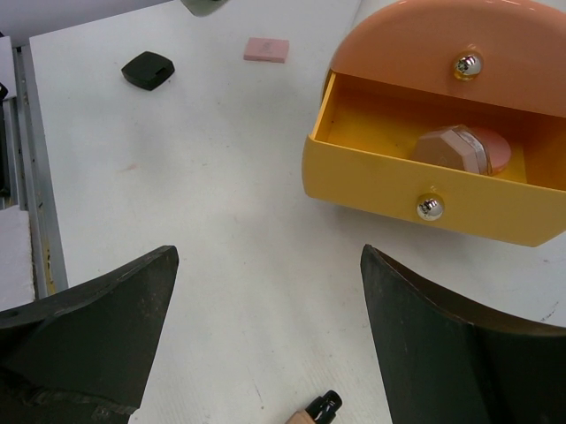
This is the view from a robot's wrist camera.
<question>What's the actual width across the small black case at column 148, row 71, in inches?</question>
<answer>I'd put it at 2.8 in.</answer>
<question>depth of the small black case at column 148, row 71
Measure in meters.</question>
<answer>0.569 m.</answer>
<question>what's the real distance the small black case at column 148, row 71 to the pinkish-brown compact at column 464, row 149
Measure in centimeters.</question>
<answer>About 50.6 cm apart.</answer>
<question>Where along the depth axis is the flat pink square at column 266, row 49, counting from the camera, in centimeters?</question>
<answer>Around 61.0 cm.</answer>
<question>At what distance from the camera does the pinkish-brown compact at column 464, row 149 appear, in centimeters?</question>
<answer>Roughly 28.5 cm from the viewpoint.</answer>
